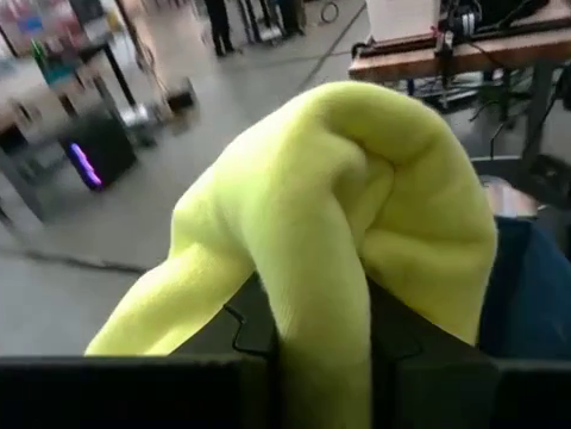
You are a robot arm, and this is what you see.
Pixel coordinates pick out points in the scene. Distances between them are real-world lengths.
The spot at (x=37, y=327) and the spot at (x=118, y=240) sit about 60 cm from each other.
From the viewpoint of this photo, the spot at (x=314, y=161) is 8 cm away.
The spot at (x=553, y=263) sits 28 cm from the camera.
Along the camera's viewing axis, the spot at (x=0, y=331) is 175 cm out.
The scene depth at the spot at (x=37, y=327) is 172 cm.
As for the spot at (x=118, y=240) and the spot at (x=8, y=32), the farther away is the spot at (x=8, y=32).
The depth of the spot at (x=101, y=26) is 280 cm.
